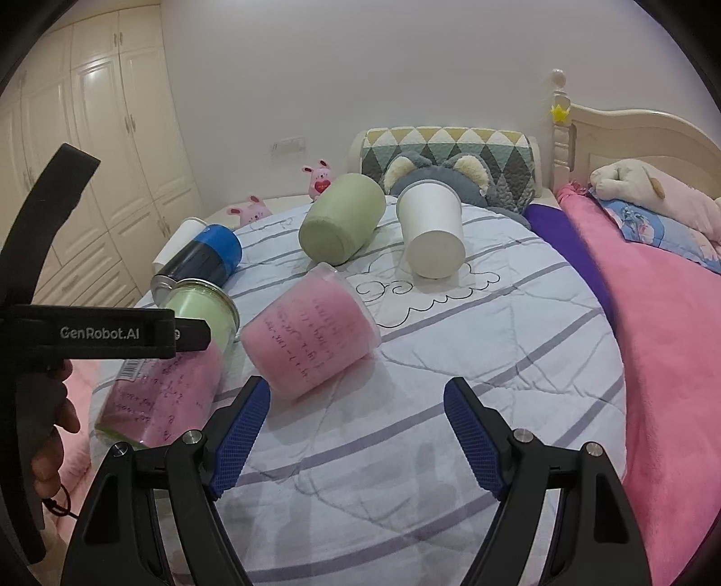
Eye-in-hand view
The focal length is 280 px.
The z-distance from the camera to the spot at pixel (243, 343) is 148mm.
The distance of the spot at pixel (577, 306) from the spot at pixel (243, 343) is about 255mm.
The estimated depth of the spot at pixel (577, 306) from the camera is 182mm.
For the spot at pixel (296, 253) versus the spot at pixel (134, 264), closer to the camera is the spot at pixel (296, 253).
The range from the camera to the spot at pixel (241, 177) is 1527mm.
